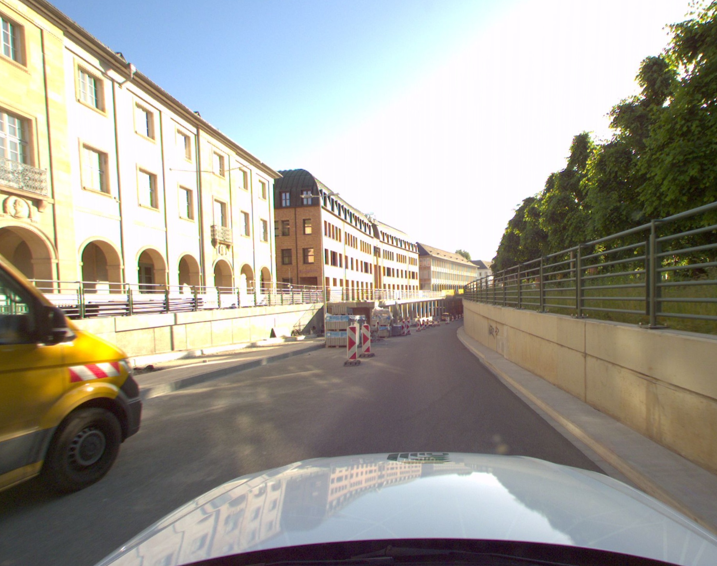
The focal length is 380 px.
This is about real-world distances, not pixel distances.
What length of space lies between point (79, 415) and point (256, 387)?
15.6 feet

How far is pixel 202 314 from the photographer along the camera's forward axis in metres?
19.8

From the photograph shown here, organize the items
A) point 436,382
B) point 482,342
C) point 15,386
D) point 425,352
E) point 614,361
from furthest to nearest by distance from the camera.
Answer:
point 482,342 > point 425,352 > point 436,382 > point 614,361 > point 15,386

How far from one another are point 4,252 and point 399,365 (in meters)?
9.06

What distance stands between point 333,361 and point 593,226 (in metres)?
12.2

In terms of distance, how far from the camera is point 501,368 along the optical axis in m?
8.85

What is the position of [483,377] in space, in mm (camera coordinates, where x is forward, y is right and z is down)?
(8442, 2955, 2184)

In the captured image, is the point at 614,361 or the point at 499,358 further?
the point at 499,358

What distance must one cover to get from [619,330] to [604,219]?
1245cm

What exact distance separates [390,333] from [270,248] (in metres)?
17.1

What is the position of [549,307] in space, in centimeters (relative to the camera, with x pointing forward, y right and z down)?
(795, 431, 52)

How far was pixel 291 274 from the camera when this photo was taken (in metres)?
51.8

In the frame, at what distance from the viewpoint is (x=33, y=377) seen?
3.31 meters

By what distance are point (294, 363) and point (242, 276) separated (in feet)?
93.8

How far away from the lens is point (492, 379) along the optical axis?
26.2 ft

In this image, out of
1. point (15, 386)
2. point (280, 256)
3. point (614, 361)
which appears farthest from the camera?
point (280, 256)

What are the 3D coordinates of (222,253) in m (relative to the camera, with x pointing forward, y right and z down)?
(30.77, -10.08, -2.13)

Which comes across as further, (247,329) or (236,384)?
(247,329)

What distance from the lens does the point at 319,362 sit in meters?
12.5

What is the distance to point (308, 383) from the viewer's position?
27.7 feet

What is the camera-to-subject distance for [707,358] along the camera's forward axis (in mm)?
2798

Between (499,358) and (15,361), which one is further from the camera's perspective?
(499,358)

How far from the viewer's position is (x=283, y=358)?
14.2 metres
